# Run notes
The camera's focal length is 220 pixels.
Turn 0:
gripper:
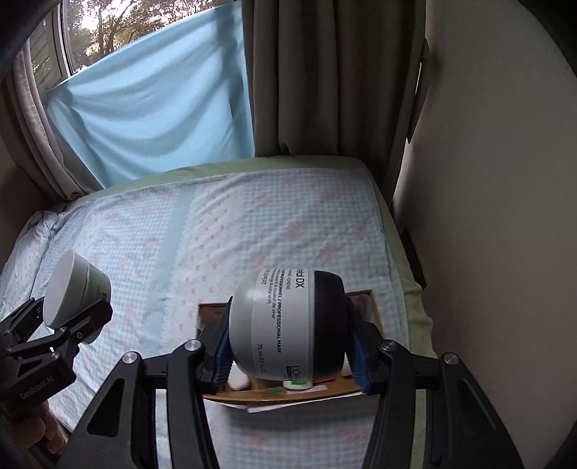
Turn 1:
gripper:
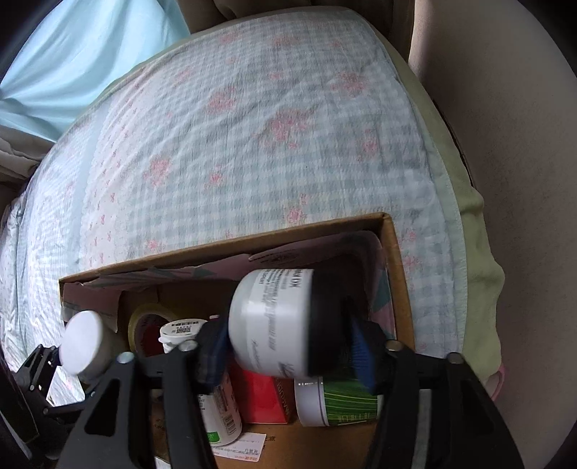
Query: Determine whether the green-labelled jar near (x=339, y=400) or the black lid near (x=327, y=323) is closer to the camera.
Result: It's the black lid.
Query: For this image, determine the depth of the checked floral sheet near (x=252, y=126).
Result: The checked floral sheet near (x=252, y=126) sits about 21.4 cm away.
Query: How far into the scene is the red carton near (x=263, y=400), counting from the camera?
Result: Depth: 13.9 cm.
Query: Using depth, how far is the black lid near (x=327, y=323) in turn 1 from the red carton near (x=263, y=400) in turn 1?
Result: The distance is about 11.2 cm.
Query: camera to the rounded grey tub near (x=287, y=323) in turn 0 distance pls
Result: 8.2 cm, roughly.
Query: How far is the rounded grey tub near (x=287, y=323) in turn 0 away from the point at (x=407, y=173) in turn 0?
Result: Roughly 79.5 cm in a straight line.
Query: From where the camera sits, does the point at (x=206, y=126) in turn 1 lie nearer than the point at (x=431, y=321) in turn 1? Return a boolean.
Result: False
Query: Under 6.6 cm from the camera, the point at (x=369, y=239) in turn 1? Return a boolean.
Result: False
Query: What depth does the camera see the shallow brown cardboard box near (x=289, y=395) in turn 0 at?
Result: Around 28.2 cm.
